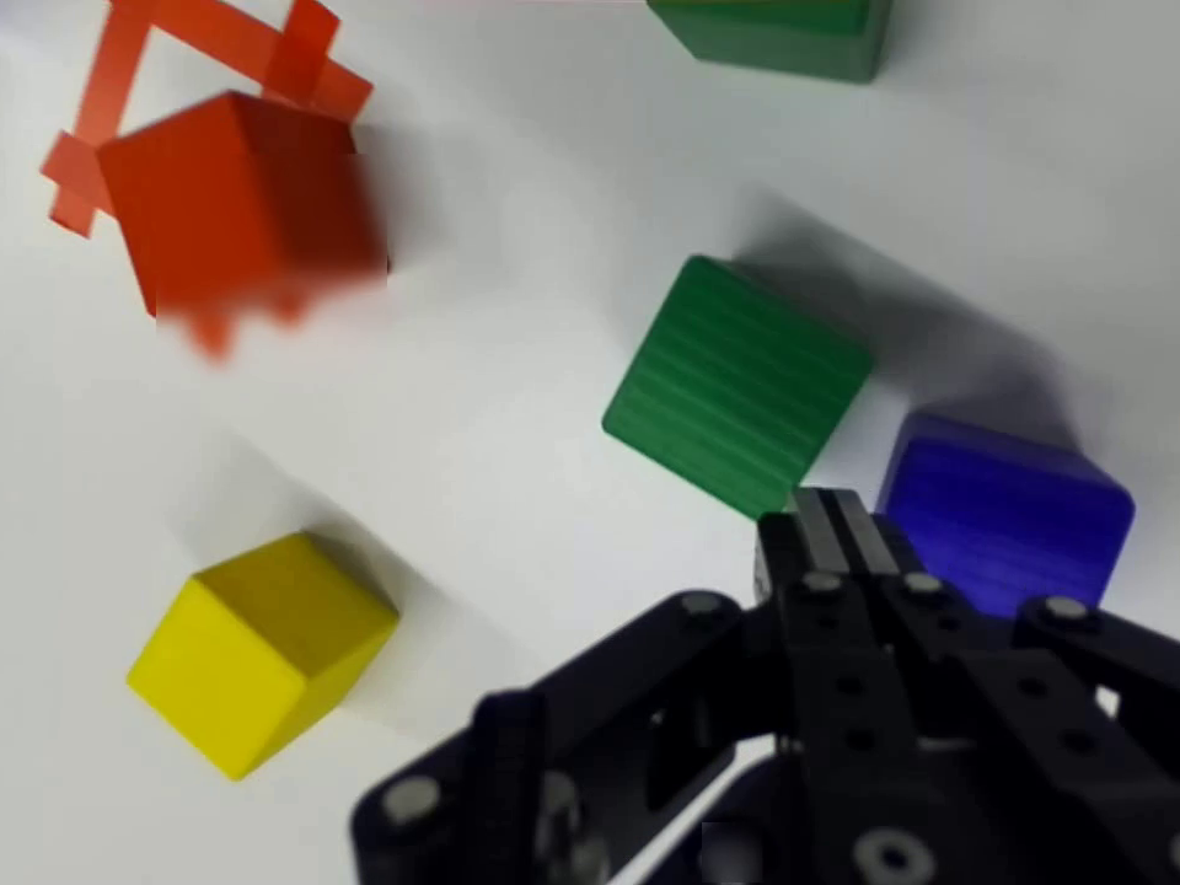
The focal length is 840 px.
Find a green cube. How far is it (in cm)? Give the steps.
Location: (739, 386)
Edges: (644, 337), (826, 443)
Size in pixels = sqrt((826 - 644)**2 + (443 - 337)**2) = 211 px
Physical size ~ 5.0 cm
Distance from the camera = focal length * physical size / size in pixels = 840 * 5.0 / 211 = 19.9 cm
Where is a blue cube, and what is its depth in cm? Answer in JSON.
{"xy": [1006, 516], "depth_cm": 18.5}
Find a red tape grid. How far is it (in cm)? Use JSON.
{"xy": [223, 37], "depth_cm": 27.1}
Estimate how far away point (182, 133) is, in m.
0.223
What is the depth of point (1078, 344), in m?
0.222
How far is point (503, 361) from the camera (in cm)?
26.5
